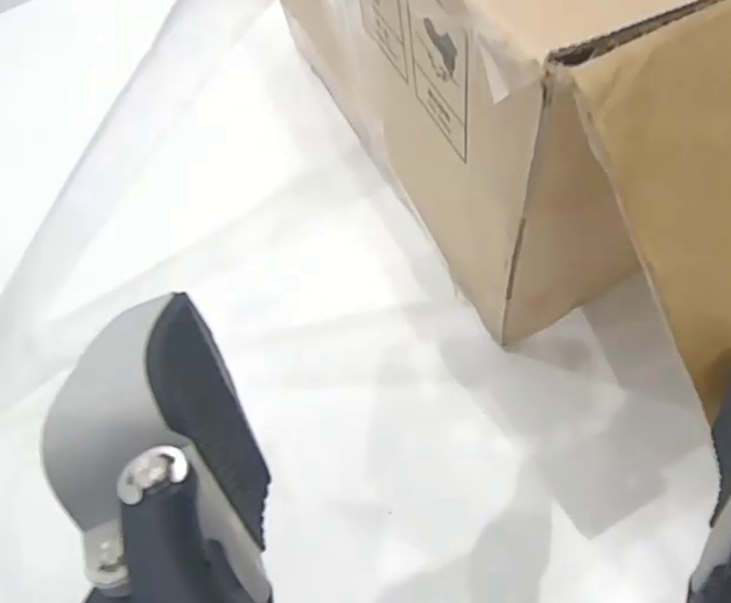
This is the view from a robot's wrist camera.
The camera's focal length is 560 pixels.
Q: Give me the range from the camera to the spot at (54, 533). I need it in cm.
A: 24.9 centimetres
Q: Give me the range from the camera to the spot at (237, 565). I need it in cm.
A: 8.6 centimetres
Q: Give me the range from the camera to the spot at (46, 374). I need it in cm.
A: 28.2 centimetres
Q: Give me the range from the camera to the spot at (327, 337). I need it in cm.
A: 26.8 centimetres
